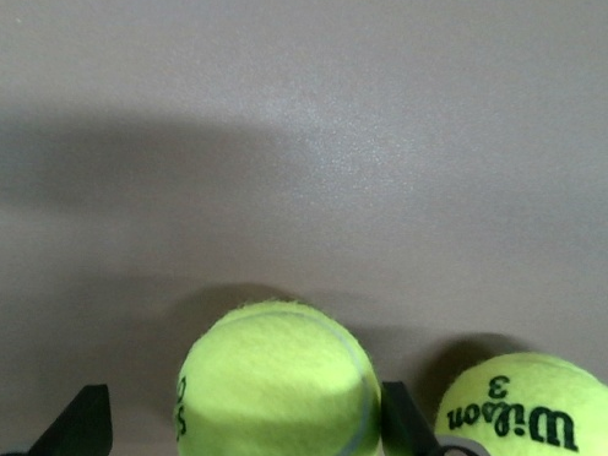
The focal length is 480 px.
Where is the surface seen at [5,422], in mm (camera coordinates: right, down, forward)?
(-115, 75, 175)

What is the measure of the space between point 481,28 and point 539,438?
144mm

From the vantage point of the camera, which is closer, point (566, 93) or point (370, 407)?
point (370, 407)

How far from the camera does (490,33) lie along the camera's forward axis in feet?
0.600

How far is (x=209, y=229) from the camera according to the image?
177 mm

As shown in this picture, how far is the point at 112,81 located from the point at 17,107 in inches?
1.34

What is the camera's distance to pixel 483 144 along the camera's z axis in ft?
0.620

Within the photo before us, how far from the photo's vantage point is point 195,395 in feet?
0.452

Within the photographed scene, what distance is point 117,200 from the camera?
0.170m

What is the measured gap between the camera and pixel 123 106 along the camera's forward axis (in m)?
0.166

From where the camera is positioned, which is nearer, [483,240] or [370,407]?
[370,407]

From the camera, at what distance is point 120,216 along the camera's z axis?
0.171 m

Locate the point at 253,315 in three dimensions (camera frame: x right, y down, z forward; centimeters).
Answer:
(-1.6, 2.8, 15.1)

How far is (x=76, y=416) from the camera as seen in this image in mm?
126

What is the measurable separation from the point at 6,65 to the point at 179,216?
0.079 meters

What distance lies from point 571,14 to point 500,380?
0.141m

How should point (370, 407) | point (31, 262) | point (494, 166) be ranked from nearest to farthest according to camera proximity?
point (370, 407), point (31, 262), point (494, 166)
